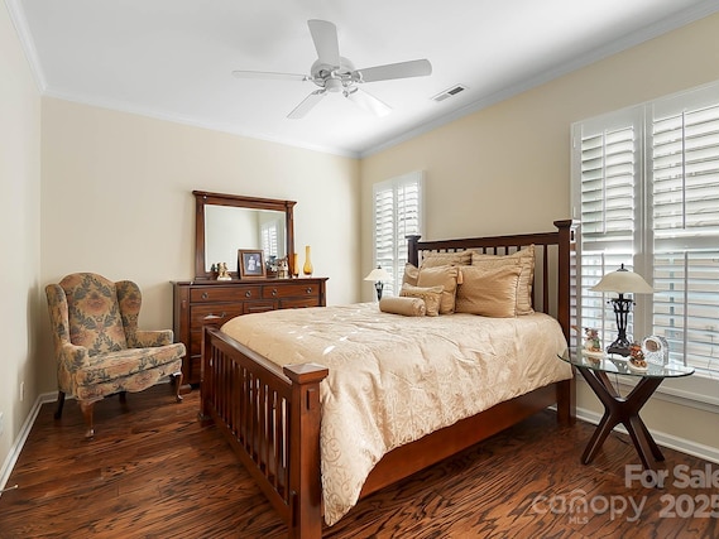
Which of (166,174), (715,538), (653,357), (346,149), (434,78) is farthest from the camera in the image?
(346,149)

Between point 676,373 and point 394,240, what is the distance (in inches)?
125

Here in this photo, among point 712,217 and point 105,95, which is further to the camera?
point 105,95

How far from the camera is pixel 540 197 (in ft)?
10.9

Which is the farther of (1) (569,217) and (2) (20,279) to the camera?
(1) (569,217)

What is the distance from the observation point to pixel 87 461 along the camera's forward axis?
231 centimetres

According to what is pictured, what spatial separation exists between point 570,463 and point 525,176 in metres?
2.33

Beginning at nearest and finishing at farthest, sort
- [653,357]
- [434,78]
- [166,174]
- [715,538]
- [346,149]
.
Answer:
[715,538] < [653,357] < [434,78] < [166,174] < [346,149]

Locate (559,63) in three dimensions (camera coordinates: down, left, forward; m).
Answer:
(-1.68, -1.62, 3.09)

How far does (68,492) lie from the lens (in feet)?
6.53

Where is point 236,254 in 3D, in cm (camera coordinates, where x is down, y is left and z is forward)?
(-17, 143, 432)

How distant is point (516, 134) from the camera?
3501mm

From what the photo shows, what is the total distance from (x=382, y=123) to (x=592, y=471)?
3.70m

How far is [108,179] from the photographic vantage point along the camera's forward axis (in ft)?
11.8

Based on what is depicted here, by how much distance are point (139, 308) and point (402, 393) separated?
2.87 m

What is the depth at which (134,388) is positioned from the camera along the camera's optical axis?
114 inches

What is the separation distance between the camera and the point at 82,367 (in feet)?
8.68

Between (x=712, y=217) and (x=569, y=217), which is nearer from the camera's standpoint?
(x=712, y=217)

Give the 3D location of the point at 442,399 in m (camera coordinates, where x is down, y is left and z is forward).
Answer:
(0.70, -0.44, 2.02)

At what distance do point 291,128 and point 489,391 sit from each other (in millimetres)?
3555

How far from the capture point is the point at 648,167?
263cm

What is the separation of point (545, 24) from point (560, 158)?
1.03 m

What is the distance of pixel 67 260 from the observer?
342 centimetres
